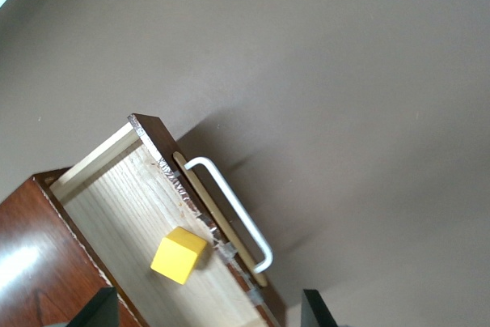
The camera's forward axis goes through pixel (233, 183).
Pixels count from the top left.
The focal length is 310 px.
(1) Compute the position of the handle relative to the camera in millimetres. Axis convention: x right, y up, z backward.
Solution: (37, -106, -398)
